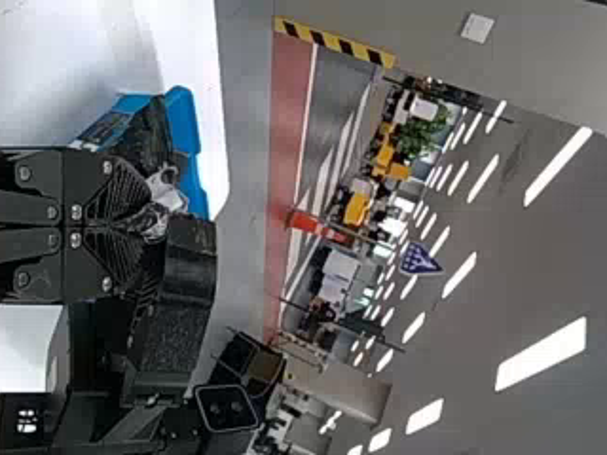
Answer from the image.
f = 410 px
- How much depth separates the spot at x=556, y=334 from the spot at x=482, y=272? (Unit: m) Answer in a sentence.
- The additional distance from the camera to the spot at x=482, y=272, beyond the spot at x=556, y=334, is 1.84 m.
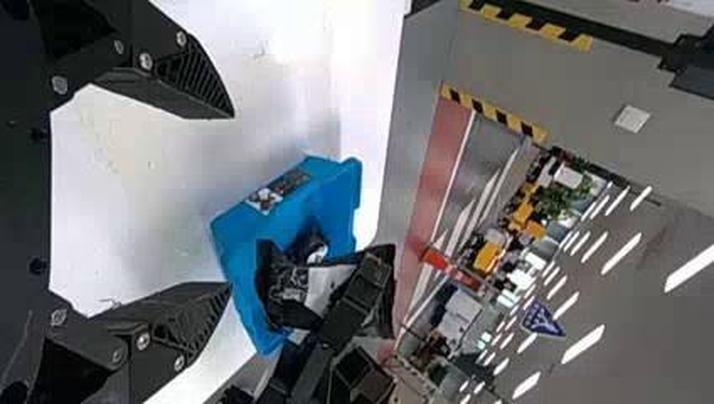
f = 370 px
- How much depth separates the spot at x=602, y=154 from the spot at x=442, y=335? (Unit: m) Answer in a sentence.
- The additional distance from the camera to the spot at x=442, y=335, beyond the spot at x=602, y=154, is 6.03 m.
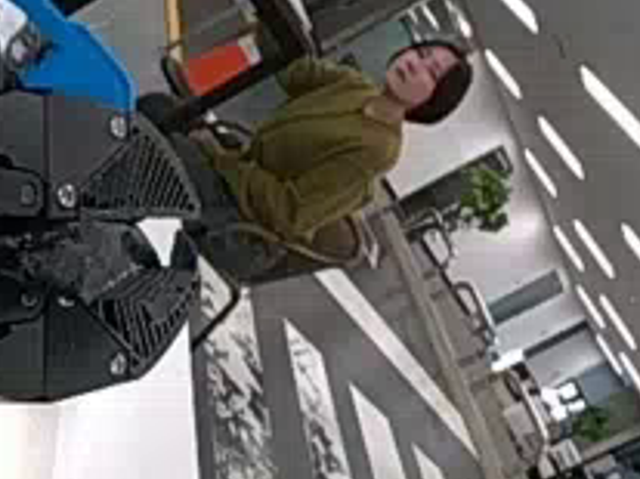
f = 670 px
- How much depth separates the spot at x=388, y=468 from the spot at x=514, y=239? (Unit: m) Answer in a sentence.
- The additional distance from the camera to the spot at x=514, y=239, beyond the spot at x=388, y=468, is 4.37 m.
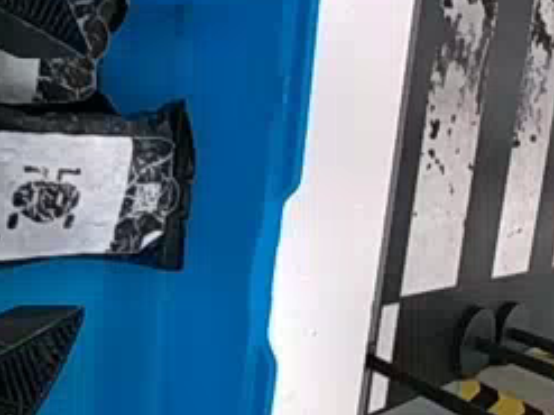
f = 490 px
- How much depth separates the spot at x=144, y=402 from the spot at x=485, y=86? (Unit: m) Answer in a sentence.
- The additional distance from the camera to the spot at x=485, y=86, beyond the spot at x=144, y=402, is 1.73 m.
